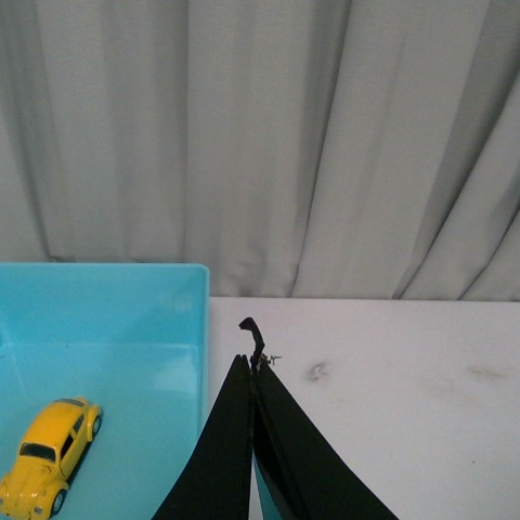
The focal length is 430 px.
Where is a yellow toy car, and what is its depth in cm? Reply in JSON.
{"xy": [31, 492], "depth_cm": 30.8}
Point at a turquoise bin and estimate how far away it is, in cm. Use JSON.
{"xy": [22, 336], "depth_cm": 48.1}
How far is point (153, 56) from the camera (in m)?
0.390
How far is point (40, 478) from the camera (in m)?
0.316
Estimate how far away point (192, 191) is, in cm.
46.2
